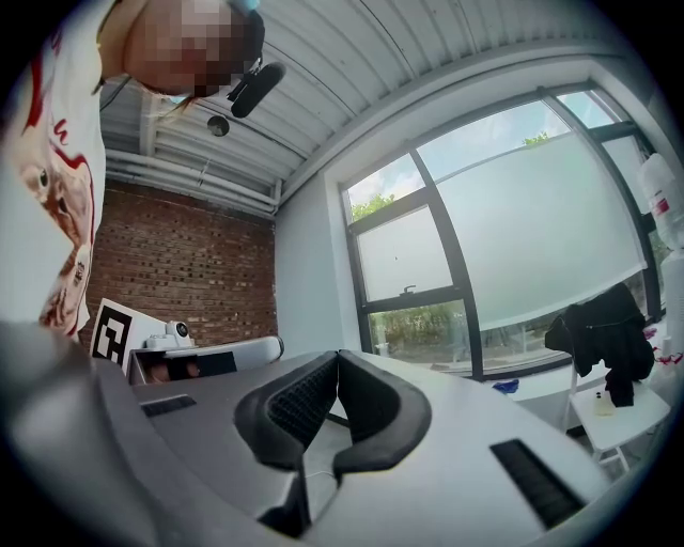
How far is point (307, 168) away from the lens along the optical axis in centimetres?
176.8

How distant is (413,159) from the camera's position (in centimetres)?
131.4

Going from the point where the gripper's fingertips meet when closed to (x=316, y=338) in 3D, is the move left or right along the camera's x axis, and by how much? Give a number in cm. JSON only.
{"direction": "left", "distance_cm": 23.0}

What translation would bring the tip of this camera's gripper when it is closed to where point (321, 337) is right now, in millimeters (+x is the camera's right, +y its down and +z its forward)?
(-184, 569, 1322)

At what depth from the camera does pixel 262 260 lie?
206.6 centimetres

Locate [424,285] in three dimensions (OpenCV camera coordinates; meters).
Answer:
(0.664, 0.124, 1.202)

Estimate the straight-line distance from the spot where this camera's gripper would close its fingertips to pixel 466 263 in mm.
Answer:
1317

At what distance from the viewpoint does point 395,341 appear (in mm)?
1327

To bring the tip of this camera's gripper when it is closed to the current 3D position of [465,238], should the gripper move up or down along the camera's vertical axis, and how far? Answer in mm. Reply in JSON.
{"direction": "up", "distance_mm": 295}

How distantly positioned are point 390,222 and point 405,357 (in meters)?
1.23

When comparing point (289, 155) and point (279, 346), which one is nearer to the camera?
point (279, 346)

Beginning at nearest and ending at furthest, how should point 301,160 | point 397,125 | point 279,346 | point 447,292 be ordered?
point 279,346, point 447,292, point 397,125, point 301,160

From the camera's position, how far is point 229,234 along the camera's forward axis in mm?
1782

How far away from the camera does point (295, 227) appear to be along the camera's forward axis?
1.94m

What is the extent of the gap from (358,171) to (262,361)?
209.5 cm

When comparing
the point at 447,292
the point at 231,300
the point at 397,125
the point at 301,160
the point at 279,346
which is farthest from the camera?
the point at 301,160

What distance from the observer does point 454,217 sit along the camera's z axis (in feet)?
3.65

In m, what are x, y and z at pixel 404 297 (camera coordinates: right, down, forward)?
(0.521, 0.227, 1.279)

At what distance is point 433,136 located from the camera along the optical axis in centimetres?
121.4

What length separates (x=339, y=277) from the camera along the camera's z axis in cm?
143.1

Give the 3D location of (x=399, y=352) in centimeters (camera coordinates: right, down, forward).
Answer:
(50.8, 72.3, 129.2)

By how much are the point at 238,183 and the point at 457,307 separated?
111.65 inches

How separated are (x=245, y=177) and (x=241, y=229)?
28.87 inches

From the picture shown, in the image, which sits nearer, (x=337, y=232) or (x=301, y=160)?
(x=337, y=232)

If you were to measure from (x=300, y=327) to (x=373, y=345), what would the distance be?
2.542 ft

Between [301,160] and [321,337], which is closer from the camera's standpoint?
[321,337]

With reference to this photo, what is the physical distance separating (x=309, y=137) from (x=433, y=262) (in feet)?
6.16
